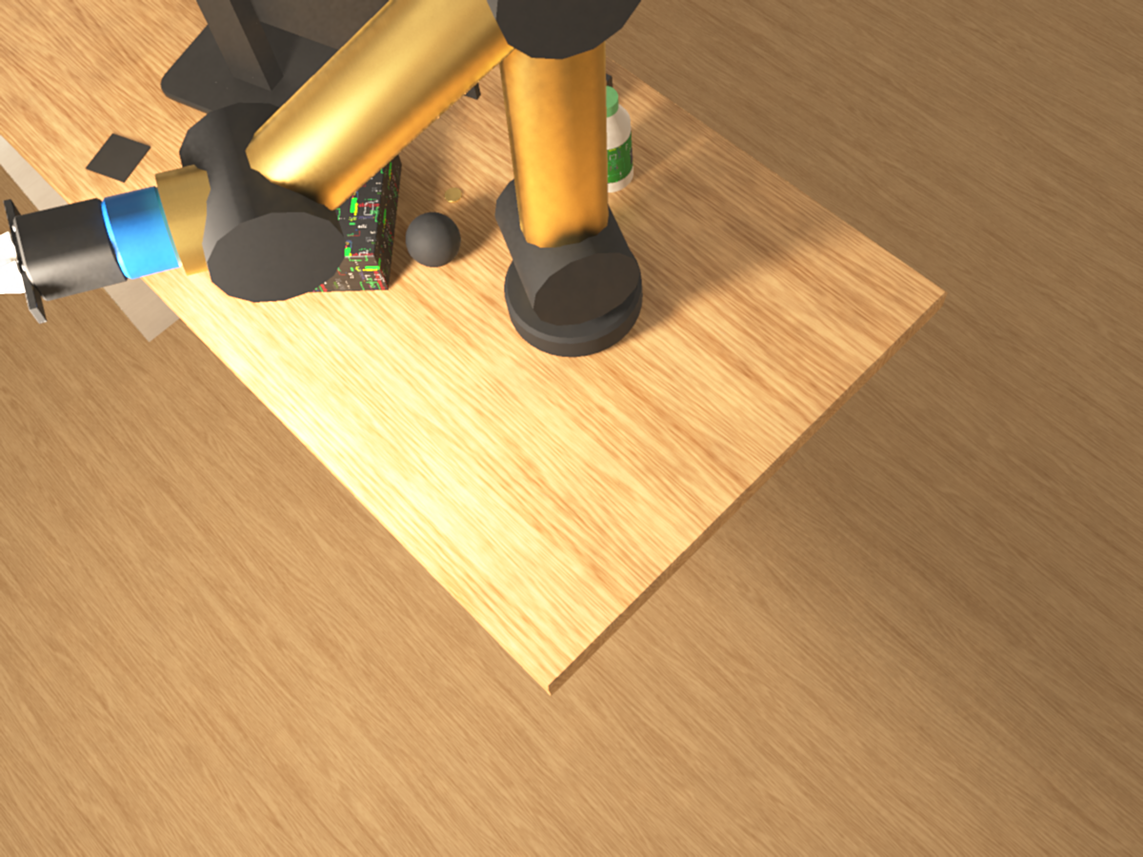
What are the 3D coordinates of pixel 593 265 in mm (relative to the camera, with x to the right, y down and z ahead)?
(20, -145, 1000)

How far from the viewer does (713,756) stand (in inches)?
65.84

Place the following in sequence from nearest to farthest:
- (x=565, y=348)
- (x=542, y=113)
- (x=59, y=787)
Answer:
(x=542, y=113) → (x=565, y=348) → (x=59, y=787)

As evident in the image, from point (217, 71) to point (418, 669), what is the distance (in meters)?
0.94

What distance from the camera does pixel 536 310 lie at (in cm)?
103.1

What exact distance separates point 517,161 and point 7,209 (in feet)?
1.28

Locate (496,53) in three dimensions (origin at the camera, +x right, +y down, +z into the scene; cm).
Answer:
(-5.2, -25.9, 77.7)

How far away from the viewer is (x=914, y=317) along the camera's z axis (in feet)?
3.61

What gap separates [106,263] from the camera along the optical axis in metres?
0.83

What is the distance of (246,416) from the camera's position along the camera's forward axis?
6.566 feet

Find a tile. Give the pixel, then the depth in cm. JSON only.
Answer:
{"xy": [118, 157], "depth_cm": 128.0}

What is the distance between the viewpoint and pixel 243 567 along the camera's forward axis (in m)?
1.87

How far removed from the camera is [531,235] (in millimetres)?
1001

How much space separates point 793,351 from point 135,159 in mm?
771

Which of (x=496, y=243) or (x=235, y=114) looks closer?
(x=235, y=114)

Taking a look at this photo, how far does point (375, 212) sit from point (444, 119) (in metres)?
0.19

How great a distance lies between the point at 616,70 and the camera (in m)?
1.28

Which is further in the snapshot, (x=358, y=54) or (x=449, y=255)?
(x=449, y=255)
